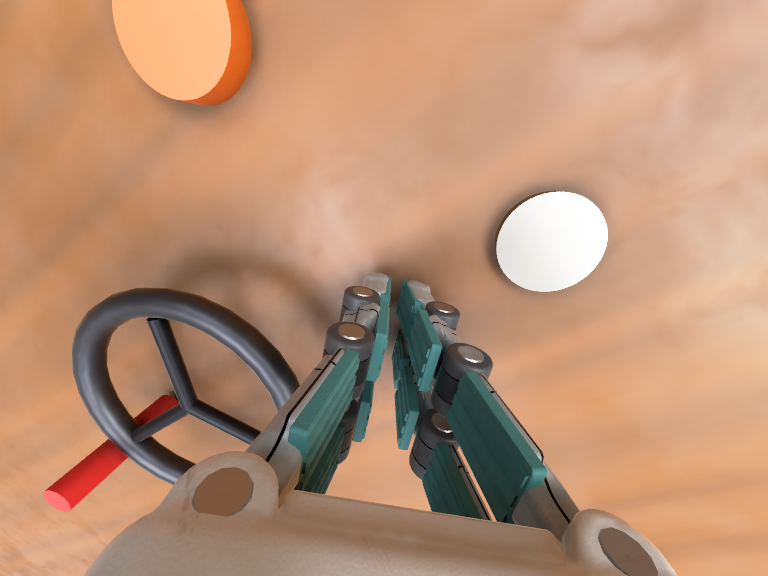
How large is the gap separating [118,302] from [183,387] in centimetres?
5.0

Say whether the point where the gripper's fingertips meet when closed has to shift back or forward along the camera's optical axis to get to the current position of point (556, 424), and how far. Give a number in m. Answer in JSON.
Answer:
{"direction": "forward", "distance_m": 0.026}

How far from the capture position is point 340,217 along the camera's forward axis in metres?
0.15

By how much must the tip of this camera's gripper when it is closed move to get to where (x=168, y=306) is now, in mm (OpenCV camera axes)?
(-97, -15, -14)

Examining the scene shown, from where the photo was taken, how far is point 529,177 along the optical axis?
5.14 inches

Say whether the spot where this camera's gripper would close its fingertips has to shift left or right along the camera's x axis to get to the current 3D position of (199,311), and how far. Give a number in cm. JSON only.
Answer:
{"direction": "left", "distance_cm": 8.3}

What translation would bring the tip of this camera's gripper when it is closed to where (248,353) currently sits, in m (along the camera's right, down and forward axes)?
(-0.063, 0.005, -0.013)

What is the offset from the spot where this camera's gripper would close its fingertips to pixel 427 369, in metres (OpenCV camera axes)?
(0.011, 0.004, -0.045)

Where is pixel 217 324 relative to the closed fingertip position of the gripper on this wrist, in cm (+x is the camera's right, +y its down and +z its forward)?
(-7.6, -0.7, -1.5)

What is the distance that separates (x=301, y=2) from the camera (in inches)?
4.83

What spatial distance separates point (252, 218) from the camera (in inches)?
6.33

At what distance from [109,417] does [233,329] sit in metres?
0.11

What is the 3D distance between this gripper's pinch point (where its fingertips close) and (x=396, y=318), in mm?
21

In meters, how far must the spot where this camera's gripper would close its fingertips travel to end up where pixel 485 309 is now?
0.05

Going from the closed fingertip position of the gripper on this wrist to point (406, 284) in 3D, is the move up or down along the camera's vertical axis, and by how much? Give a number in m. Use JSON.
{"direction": "up", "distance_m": 0.025}

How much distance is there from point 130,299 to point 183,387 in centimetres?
5.0

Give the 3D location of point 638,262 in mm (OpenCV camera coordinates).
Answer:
(112, -11, 135)

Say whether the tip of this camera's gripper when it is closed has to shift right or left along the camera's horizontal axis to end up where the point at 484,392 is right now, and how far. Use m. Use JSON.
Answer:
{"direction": "right", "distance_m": 0.023}

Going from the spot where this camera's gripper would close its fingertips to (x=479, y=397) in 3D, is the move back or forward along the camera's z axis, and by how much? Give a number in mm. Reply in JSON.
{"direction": "back", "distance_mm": 67}

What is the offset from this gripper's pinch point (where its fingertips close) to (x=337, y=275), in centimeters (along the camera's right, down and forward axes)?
(-2.9, -3.0, 1.7)
